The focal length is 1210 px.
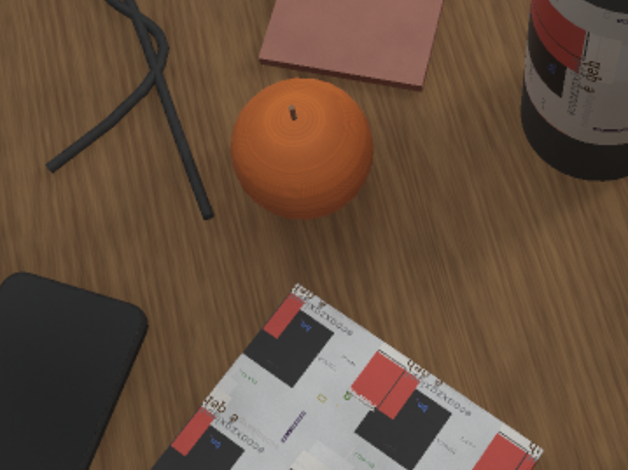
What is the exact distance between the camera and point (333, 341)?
0.557 metres

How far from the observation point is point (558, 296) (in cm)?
56.3

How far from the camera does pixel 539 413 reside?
54.3cm

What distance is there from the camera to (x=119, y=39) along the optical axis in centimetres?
64.4

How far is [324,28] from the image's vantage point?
0.626 meters
